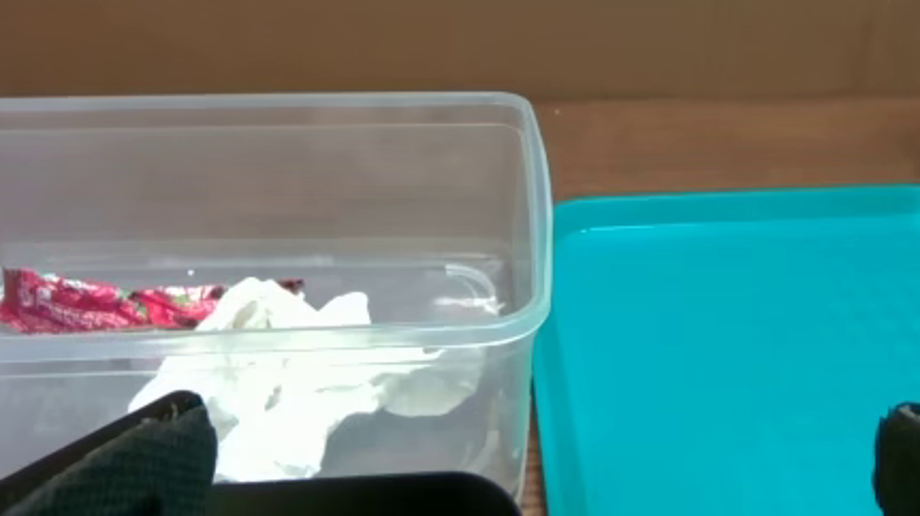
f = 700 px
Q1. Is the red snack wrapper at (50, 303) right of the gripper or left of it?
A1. Left.

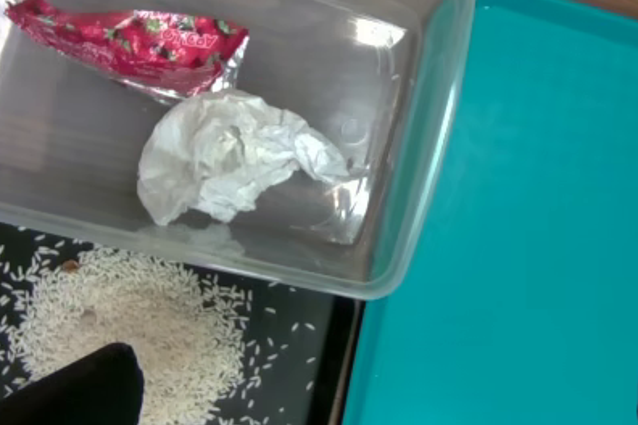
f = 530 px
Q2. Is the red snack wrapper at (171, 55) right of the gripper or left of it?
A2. Left.

